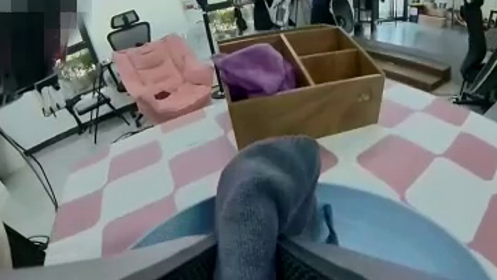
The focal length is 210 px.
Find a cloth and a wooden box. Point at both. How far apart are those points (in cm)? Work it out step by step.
Cloth: at (256, 70), depth ≈ 21.5 cm
Wooden box: at (338, 95), depth ≈ 22.7 cm
Offset in the image plane ≈ 9.9 cm
Depth offset = 22.7 − 21.5 = 1.2 cm
Distance = √(offset in the image plane² + depth offset²) = √(9.9² + 1.2²) = 10.0 cm
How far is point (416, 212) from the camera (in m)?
0.115
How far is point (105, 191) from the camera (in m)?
0.231
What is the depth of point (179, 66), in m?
1.700
